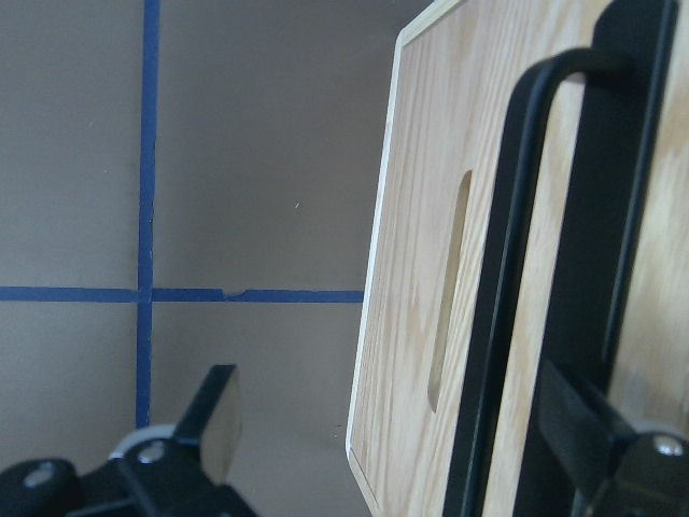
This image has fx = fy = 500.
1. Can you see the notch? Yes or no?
Yes.
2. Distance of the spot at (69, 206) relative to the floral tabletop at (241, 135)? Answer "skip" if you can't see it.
skip
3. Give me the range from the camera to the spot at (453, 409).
8.9 inches.
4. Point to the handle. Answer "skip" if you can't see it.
(505, 312)
